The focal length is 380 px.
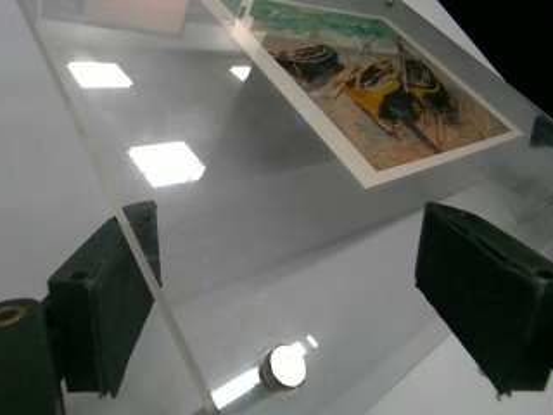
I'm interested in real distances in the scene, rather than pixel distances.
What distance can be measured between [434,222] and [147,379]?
94 millimetres

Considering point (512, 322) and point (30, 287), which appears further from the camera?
point (30, 287)

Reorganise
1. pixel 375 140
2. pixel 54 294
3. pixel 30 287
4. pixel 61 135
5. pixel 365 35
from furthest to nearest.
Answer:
pixel 365 35, pixel 375 140, pixel 61 135, pixel 30 287, pixel 54 294

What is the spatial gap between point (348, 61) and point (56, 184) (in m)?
0.153

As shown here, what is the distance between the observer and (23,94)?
0.446ft

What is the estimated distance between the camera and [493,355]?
75mm

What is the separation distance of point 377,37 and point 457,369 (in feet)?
0.647

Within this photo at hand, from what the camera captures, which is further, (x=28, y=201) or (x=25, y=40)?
(x=25, y=40)

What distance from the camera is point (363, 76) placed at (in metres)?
0.195

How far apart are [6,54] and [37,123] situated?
3.5 cm

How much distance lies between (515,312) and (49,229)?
128 millimetres

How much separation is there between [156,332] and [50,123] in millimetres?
89

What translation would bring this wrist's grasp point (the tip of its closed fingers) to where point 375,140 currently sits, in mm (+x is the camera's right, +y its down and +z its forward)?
(41, -36, 47)

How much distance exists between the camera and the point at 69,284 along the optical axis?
0.058m

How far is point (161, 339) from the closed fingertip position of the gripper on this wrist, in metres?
0.052

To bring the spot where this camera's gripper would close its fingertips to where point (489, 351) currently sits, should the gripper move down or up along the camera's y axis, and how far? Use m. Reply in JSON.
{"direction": "down", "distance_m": 0.020}

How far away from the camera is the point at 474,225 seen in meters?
0.085

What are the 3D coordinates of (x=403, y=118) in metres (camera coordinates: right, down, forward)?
(0.061, -0.043, 0.185)

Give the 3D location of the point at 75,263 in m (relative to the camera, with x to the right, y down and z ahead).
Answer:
(-0.036, 0.010, 0.064)

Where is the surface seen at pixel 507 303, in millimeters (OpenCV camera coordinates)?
(42, 17, 71)

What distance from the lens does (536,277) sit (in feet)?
0.217

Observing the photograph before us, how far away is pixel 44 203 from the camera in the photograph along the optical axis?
0.121m

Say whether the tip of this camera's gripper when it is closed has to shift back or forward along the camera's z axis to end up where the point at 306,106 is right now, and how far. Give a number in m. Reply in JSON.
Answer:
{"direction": "forward", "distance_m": 0.044}

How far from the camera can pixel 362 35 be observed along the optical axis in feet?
0.772

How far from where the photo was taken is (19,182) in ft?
0.395

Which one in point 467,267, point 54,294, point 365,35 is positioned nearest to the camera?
point 54,294

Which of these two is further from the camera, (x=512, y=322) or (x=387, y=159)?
(x=387, y=159)
